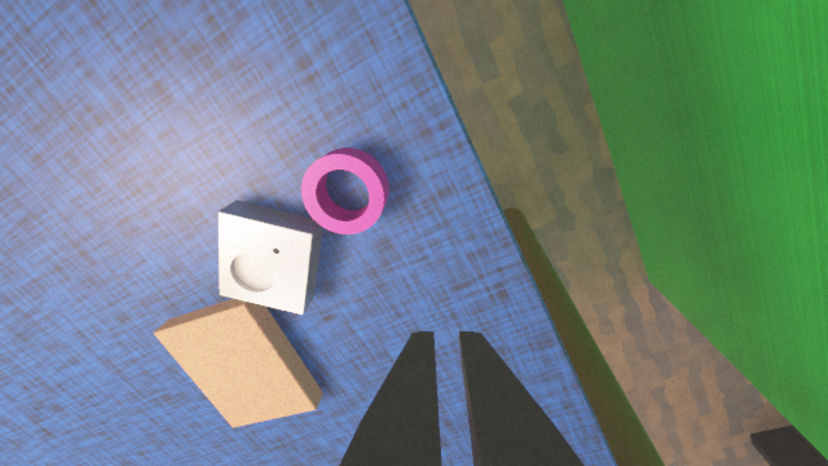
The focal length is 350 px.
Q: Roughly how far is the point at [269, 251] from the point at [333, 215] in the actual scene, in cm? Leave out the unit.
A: 4.8
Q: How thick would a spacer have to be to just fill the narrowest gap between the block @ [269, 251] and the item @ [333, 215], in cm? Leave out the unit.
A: 0.7
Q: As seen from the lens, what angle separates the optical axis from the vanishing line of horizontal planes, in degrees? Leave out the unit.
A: 65
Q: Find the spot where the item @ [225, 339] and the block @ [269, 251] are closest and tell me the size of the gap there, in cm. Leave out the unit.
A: 0.7
